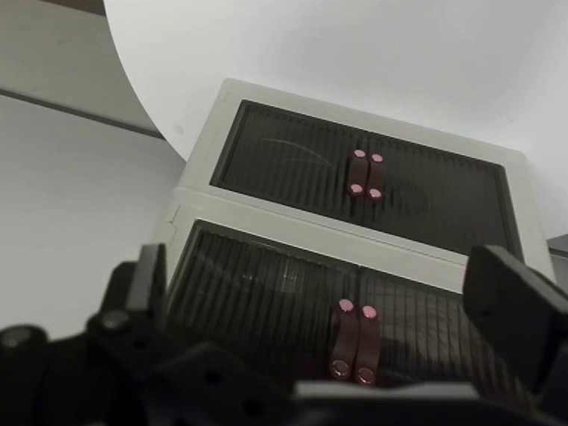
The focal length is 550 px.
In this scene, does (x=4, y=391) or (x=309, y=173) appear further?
(x=309, y=173)

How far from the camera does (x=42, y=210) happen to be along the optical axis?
960 mm

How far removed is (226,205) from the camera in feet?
2.176

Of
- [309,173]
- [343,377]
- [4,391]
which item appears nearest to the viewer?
[4,391]

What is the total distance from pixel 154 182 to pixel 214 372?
101.0cm

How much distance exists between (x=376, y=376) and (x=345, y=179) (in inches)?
11.41

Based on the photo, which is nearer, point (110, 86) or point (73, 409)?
point (73, 409)

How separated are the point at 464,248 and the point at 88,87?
3.124ft

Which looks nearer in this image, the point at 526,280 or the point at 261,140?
the point at 526,280

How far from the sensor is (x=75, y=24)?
145.9 cm

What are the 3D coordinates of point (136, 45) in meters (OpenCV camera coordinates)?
(-0.238, -0.271, 0.856)

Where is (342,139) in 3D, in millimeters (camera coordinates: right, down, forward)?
(82, -107, 812)

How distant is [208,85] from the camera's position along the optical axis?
2.906 feet

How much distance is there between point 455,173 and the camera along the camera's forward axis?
0.802 m

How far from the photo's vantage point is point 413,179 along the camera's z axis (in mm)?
776

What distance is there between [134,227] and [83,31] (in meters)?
0.749

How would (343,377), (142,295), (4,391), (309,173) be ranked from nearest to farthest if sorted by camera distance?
(4,391)
(142,295)
(343,377)
(309,173)

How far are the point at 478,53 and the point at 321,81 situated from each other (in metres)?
0.216

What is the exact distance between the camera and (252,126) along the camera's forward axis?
79.6 cm

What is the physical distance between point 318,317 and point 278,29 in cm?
44.0

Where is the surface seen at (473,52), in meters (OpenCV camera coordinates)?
(0.254, -0.218, 0.779)

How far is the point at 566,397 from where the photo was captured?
9.5 centimetres

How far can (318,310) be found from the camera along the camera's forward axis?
0.581 metres
